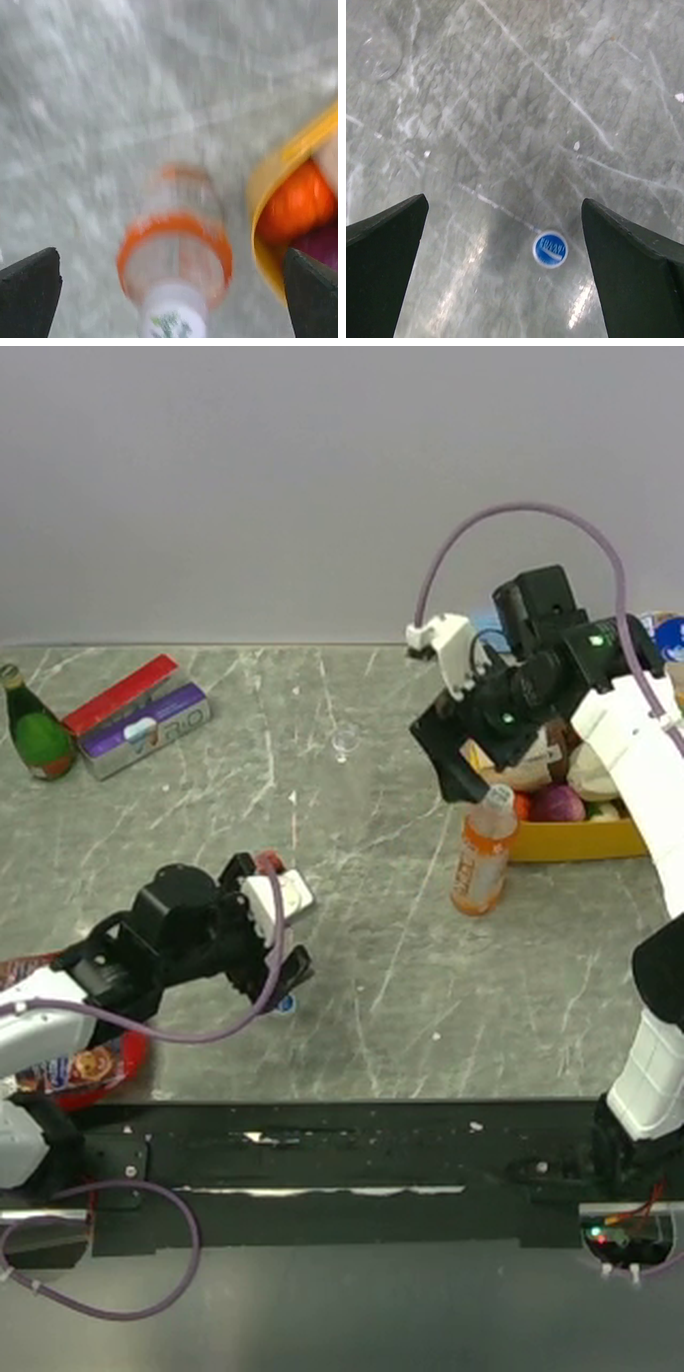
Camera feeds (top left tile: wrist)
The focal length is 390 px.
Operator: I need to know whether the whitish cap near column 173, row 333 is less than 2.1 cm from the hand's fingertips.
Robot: no
